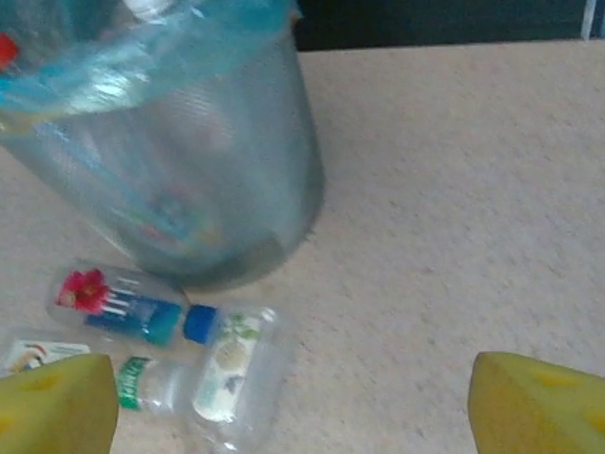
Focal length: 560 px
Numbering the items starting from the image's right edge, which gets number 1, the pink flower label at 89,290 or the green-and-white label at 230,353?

The green-and-white label.

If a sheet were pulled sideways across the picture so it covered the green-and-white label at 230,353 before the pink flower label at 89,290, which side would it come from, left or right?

Right.

